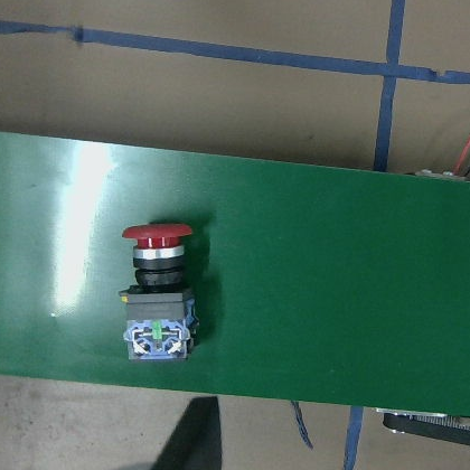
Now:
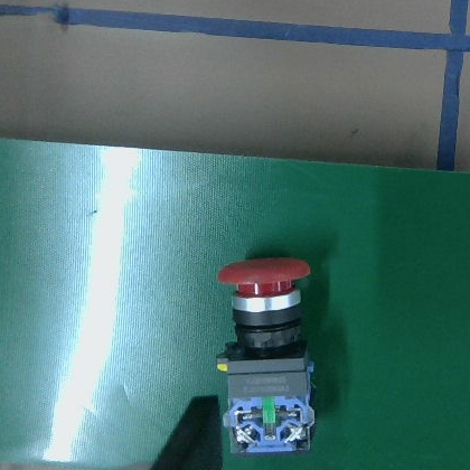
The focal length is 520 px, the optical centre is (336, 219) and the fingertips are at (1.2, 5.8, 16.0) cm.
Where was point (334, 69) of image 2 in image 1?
[295, 87]
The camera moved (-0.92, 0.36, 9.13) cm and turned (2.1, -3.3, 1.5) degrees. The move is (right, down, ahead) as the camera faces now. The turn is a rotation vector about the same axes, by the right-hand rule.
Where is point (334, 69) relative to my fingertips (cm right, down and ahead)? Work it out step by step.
Match in image 1: (295, 87)
Lens distortion: small
Without the rotation = (295, 87) rotated by (-2.1, 3.3, -1.5) degrees = (322, 108)
Shift in y = 108 − 69 = 39 px
Pixels from centre = 108 − 219 = -111 px
Depth = (focal length × move down − pixels from centre × move ahead) ÷ shift = (520 × 0.36 − (-111) × 9.13) ÷ 39 = (187.2 − (-1013.43)) ÷ 39 = 1200.63 ÷ 39 = 30.8 cm
Right of the camera = (x − centre x) × depth ÷ focal length = (334 − 336) × 30.8 ÷ 520 = -0.1 cm
Down from the camera = (y − centre y) × depth ÷ focal length = (69 − 219) × 30.8 ÷ 520 = -8.9 cm
From the fingertips = (right, down, depth) − fingertips = (-0.1, -8.9, 30.8) − (1.2, 5.8, 16.0) = (-1.3, -14.7, 14.8) cm
If I closed now, would that point be between the fingertips? no
